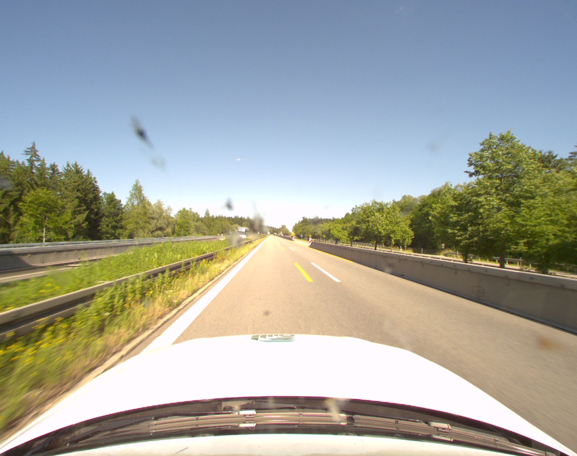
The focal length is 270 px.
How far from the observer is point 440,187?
79.8 meters

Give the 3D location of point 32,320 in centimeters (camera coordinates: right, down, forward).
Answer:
(-284, 101, 276)

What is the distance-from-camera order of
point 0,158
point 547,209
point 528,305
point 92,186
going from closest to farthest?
point 528,305 < point 0,158 < point 547,209 < point 92,186

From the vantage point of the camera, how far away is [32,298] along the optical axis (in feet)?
9.90

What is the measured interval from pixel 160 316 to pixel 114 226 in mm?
78996

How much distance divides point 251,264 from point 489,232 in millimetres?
12270

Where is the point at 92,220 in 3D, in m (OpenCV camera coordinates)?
(-48.33, -1.87, 62.77)

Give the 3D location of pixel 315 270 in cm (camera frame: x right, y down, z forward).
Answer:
(108, 180, 1151)

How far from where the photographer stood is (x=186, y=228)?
212ft

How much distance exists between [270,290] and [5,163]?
29.5ft

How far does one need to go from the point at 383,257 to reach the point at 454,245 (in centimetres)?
1064

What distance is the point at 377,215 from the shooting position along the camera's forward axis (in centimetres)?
2796

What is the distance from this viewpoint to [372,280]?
913cm

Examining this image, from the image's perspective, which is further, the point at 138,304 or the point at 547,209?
the point at 547,209

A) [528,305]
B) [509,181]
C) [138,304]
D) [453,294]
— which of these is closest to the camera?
[138,304]

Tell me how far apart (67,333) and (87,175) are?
77.5 m

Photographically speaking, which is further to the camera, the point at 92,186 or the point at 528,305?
the point at 92,186

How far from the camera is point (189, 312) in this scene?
17.2ft

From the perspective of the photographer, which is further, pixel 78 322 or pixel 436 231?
pixel 436 231

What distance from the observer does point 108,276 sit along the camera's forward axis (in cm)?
421

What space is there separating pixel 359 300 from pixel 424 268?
3.30 m

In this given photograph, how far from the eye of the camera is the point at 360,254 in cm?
1461

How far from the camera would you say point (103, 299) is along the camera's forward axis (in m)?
3.75
